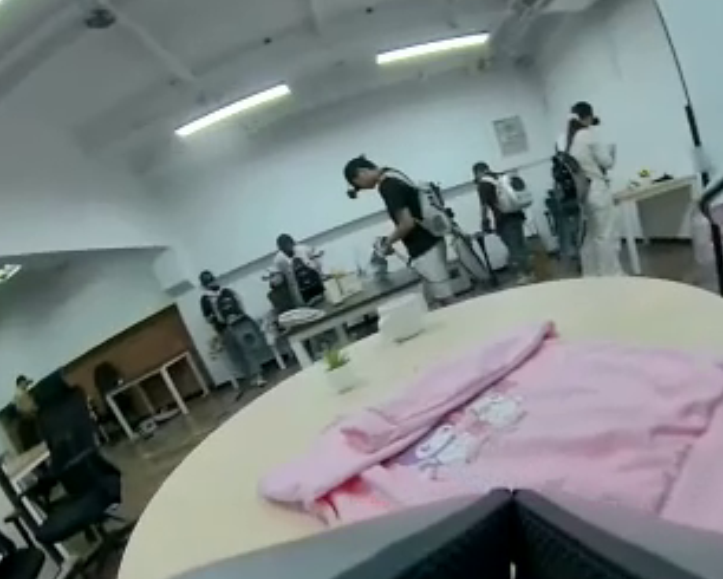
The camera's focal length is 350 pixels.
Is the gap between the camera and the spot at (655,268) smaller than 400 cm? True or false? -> true
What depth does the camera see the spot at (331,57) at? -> approx. 396.1 cm
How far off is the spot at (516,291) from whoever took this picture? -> approx. 85.9 cm
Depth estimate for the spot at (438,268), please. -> approx. 254.1 cm
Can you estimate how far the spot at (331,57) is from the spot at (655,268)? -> approx. 419.7 cm
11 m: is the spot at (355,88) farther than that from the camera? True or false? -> false
